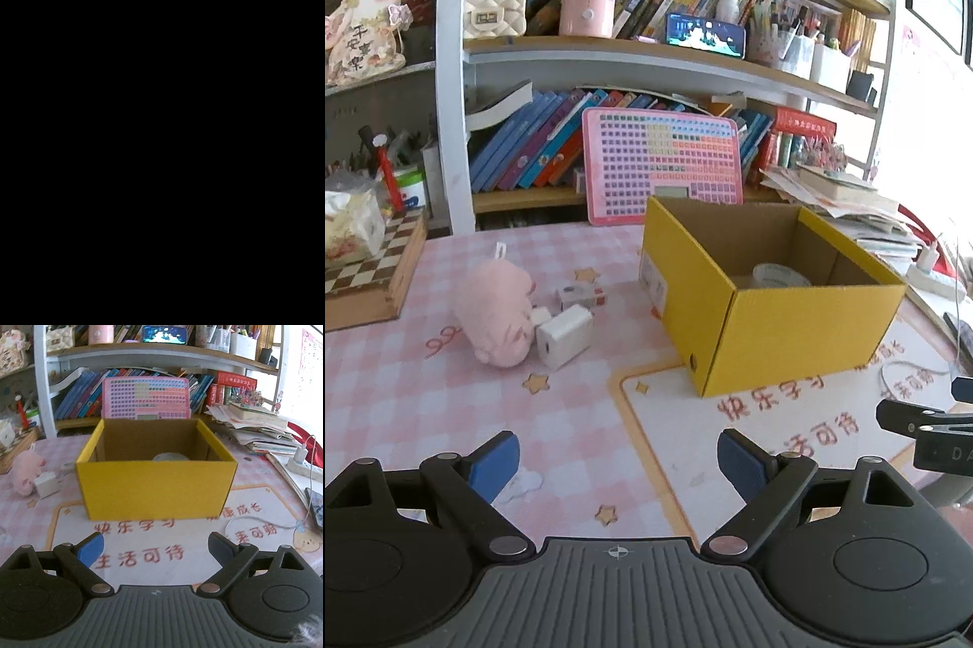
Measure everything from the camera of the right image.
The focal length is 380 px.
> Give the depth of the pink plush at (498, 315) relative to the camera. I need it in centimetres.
Roughly 31.5 centimetres from the viewpoint.
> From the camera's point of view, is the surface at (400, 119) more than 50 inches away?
No
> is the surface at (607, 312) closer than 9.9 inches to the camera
No
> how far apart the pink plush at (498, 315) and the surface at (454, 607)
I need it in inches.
Close to 11.8 inches.
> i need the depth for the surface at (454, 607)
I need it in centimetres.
Estimated at 3.8 centimetres.
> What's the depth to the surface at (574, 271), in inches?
The surface at (574, 271) sits about 19.8 inches away.
